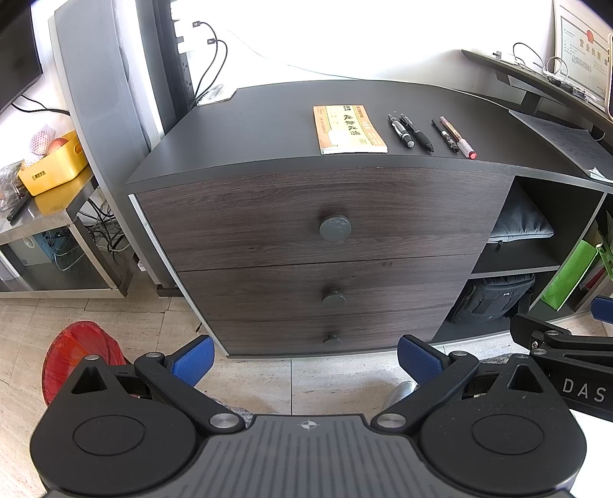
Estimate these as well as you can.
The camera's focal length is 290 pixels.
Is there a tan booklet in this image? Format: JSON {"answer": true}
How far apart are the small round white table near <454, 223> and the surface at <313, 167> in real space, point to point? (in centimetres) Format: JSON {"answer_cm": null}
Seen from the camera, which is farther off, the surface at <516, 303> or the surface at <207, 282>? Format: JSON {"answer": "surface at <516, 303>"}
